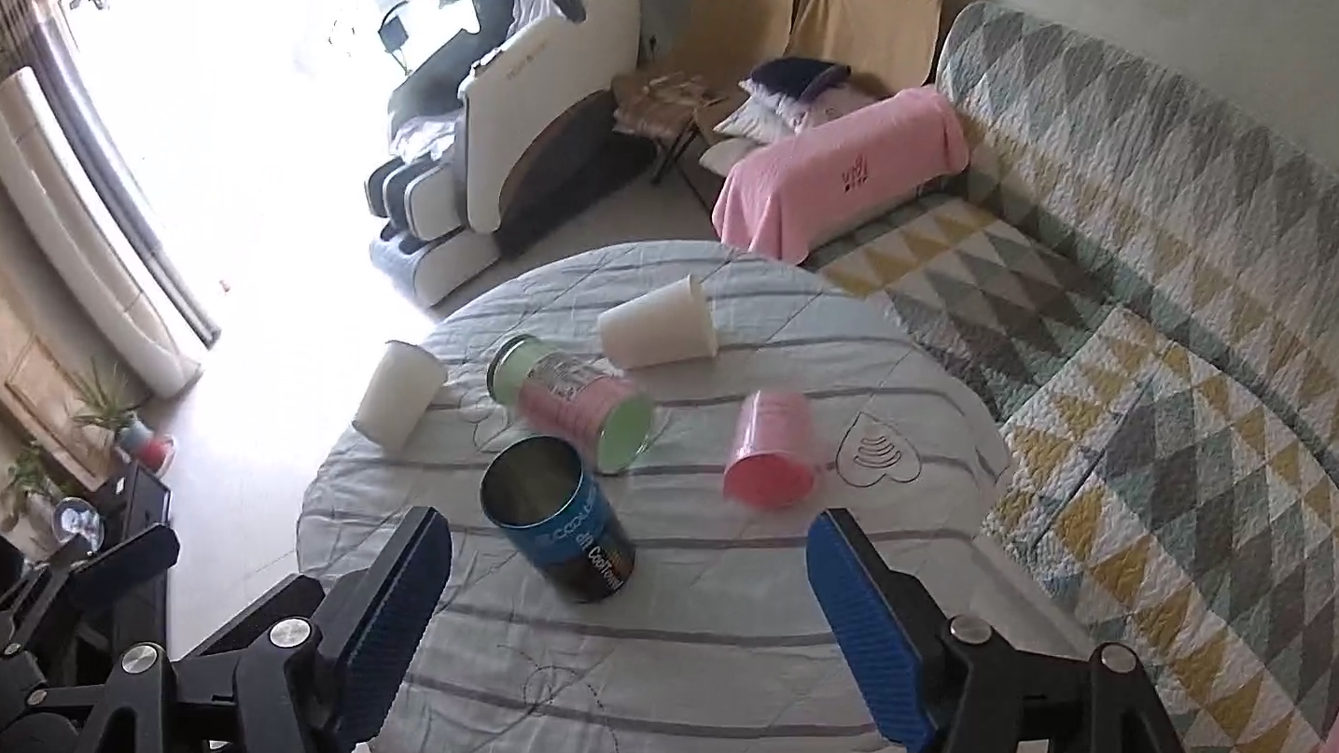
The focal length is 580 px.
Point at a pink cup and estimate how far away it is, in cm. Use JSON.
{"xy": [774, 468], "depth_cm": 36.1}
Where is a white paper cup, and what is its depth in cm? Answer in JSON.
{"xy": [664, 325], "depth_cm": 47.2}
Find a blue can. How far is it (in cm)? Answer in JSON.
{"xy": [540, 494], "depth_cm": 34.7}
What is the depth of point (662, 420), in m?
0.47
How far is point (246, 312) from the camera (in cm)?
242.7
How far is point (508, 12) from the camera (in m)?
2.07
